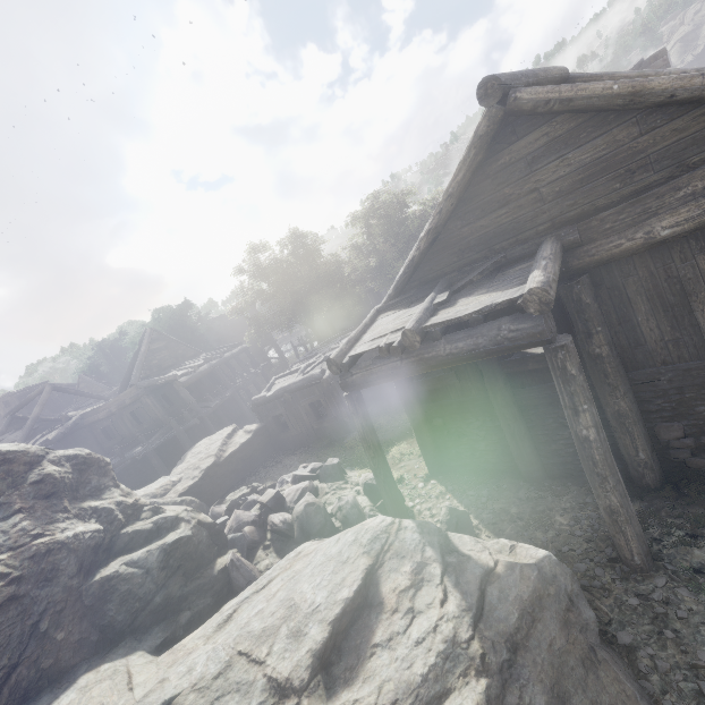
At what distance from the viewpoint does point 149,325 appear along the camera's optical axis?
37.3 meters

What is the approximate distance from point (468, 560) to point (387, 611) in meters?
1.43

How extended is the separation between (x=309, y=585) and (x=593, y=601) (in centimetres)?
433

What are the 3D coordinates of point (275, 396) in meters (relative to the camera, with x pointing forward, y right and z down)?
(16.68, -3.53, 2.02)

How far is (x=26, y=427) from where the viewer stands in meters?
23.6

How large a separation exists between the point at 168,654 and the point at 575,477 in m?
8.48

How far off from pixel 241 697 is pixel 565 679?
13.3 feet

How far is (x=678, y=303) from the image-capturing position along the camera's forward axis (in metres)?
5.97

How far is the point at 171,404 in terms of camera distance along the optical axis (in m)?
22.9

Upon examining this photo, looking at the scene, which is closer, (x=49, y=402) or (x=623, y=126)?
(x=623, y=126)

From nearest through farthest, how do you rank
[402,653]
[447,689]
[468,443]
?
[447,689]
[402,653]
[468,443]

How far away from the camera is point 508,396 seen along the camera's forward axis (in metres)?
8.03

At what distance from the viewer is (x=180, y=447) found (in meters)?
21.6

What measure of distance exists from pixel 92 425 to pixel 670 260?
2714cm

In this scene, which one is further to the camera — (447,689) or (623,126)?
(623,126)

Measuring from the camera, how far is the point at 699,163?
532 centimetres

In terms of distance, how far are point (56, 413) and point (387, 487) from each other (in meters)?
68.9

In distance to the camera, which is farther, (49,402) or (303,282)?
(49,402)

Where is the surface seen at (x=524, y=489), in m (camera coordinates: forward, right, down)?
(8.30, 3.93, 3.13)

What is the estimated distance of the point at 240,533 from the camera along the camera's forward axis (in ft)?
30.7

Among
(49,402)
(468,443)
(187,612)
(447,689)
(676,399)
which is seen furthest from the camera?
(49,402)

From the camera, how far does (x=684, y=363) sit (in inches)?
243

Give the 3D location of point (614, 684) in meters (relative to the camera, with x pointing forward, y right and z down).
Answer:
(4.32, 3.13, 3.96)
